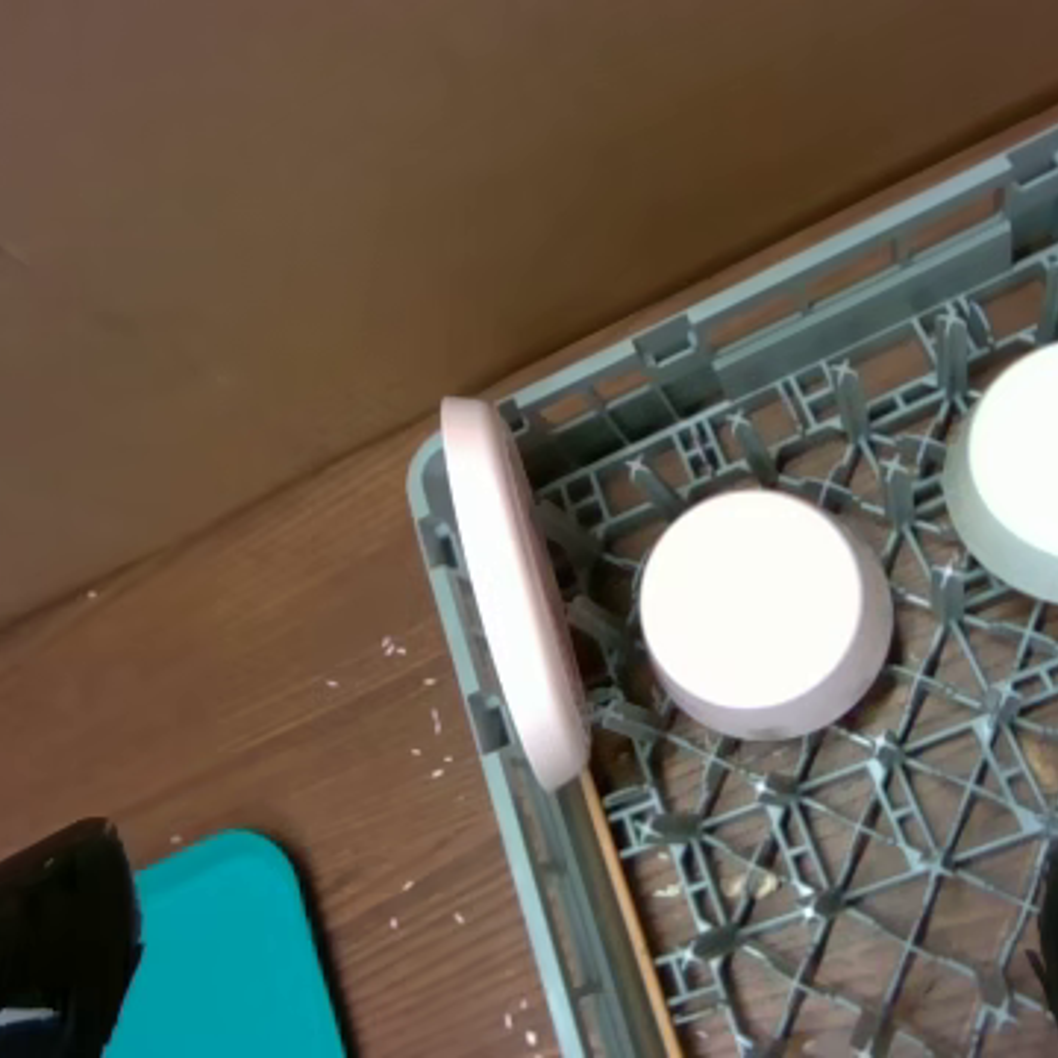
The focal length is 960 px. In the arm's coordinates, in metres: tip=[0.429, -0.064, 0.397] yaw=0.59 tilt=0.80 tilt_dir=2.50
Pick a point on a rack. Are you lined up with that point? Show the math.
Rack: pixel (830, 856)
Going straight down, the gripper lands at: (858, 840)
Error right in the image: about -0.014 m
Error up in the image: about -0.007 m
Image right, in the arm's axes = (cos(yaw), sin(yaw)) = (cos(0.59), sin(0.59)) = (0.831, 0.556)
Image up, in the arm's axes = (-sin(yaw), cos(yaw)) = (-0.556, 0.831)
Move = error right * image right + error up * image up = -0.014 * (0.831, 0.556) + (-0.007) * (-0.556, 0.831) = (-0.008, -0.014) m
Goal = tip + move = (0.429, -0.064) + (-0.008, -0.014) = (0.421, -0.078) m
Distance to move = sqrt((-0.008)^2 + (-0.014)^2) = 0.016 m
Lined up (within 0.02 m)? 0.016 < 0.02, so yes
